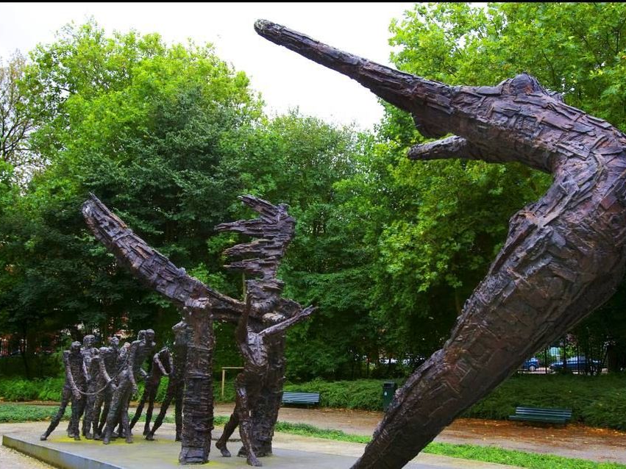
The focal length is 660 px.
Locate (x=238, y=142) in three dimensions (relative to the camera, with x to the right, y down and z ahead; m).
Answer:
(-2.48, -3.07, 22.08)

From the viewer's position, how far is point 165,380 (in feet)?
70.1

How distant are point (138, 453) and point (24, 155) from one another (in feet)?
82.9

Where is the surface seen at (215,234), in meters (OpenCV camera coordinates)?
(-3.25, 0.01, 22.10)

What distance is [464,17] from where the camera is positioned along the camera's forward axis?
52.3ft

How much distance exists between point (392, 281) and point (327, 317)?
5.11 metres

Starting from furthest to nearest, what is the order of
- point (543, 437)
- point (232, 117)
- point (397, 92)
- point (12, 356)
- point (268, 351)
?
1. point (12, 356)
2. point (232, 117)
3. point (543, 437)
4. point (268, 351)
5. point (397, 92)

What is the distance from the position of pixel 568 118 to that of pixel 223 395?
19.0 meters

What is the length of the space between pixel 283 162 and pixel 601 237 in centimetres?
2044

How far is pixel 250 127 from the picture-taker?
23529mm

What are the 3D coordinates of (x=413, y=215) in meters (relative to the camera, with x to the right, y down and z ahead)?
(2.79, -0.52, 18.14)

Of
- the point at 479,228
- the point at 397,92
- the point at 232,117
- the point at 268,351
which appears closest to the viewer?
the point at 397,92

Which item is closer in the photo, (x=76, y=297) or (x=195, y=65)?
(x=76, y=297)

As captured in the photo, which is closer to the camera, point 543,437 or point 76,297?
point 543,437

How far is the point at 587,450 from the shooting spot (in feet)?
37.2

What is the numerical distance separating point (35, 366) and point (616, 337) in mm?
21334

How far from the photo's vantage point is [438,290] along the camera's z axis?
19.6 metres

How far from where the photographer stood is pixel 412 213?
59.9 feet

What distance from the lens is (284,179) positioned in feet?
76.9

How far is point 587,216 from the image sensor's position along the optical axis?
9.26ft

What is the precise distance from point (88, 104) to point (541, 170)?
24109mm

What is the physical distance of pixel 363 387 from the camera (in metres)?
19.5

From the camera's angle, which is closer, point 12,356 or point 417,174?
point 417,174
